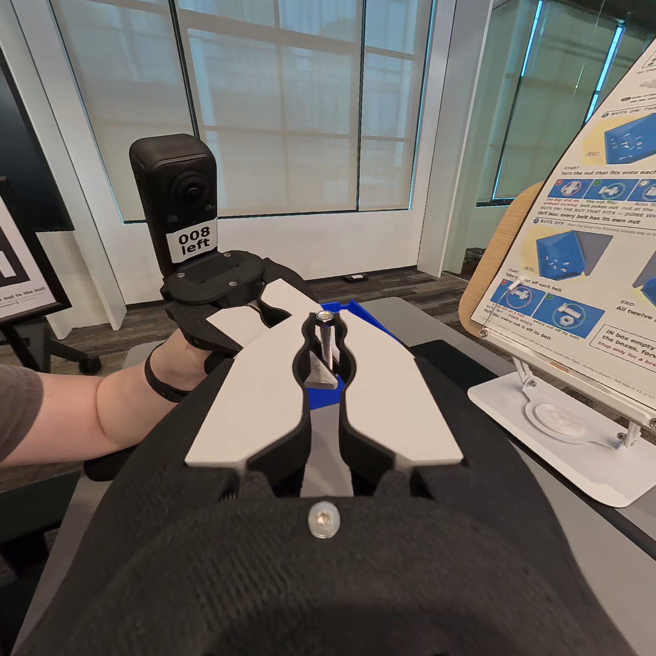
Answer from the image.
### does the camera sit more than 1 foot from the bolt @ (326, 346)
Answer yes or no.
No

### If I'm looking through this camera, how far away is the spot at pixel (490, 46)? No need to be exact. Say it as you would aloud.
Nine feet

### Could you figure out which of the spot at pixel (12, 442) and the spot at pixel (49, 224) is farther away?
The spot at pixel (49, 224)

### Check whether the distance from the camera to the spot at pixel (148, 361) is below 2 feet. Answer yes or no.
Yes

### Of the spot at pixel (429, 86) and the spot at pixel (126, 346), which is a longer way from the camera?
The spot at pixel (429, 86)

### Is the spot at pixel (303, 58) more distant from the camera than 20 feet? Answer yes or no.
No

